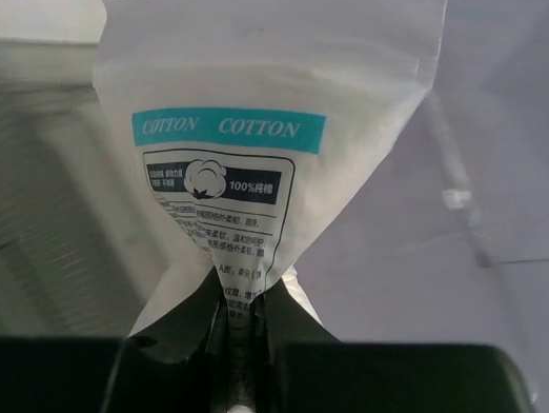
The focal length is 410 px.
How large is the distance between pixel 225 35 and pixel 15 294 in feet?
0.644

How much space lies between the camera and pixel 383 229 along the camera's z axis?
45.4cm

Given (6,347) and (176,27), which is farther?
(176,27)

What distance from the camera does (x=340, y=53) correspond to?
10.5 centimetres

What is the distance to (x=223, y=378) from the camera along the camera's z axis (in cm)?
9.0

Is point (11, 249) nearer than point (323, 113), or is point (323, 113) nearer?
point (323, 113)

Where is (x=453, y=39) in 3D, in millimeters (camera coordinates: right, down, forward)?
(182, -169, 426)

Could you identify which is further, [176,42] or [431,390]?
[176,42]

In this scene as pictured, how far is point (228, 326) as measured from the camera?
0.098 m

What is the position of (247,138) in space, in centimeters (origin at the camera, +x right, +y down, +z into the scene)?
(-0.7, -1.7, 10.5)

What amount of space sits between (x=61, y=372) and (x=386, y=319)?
46.0 centimetres

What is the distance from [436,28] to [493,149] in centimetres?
36.1

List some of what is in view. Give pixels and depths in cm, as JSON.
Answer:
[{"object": "packet", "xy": [243, 151], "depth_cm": 10.5}]

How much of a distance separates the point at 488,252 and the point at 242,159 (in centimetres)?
39.1

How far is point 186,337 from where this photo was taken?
0.250 feet

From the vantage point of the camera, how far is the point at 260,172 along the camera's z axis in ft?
0.342

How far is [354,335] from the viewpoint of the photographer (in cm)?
46.0

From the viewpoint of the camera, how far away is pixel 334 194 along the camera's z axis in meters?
0.108
